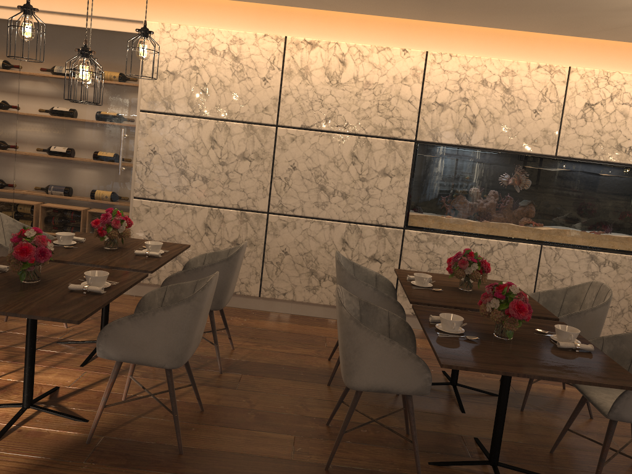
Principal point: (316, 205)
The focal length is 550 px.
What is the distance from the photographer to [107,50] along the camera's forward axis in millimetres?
4913

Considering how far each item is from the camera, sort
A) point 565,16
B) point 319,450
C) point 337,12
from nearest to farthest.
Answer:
point 319,450 → point 565,16 → point 337,12

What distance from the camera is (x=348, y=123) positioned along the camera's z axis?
4.87m

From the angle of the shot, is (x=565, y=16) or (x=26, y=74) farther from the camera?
(x=26, y=74)

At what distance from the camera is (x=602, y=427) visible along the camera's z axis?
3.50 m

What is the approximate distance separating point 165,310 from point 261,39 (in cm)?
297

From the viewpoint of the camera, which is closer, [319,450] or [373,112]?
[319,450]

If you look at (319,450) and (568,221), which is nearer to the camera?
(319,450)

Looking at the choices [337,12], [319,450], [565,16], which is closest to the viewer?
[319,450]

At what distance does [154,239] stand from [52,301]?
247 cm

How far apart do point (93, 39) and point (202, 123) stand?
1234 mm

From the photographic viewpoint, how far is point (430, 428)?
3237 millimetres

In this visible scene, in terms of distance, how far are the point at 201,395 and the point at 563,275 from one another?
11.1 feet

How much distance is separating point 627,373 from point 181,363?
82.3 inches

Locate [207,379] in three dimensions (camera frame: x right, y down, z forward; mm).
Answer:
(-706, 1134, 3561)

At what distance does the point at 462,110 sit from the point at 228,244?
7.93ft

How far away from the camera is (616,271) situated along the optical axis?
16.2ft

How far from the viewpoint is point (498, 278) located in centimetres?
497

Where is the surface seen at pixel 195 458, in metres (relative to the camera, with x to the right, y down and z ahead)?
(-0.59, 1.24, 2.68)

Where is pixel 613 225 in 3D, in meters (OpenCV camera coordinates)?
(2.67, 0.18, 4.90)

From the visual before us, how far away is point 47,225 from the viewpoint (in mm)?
5107

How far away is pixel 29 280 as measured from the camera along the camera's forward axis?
2825 millimetres

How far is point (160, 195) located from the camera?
499cm
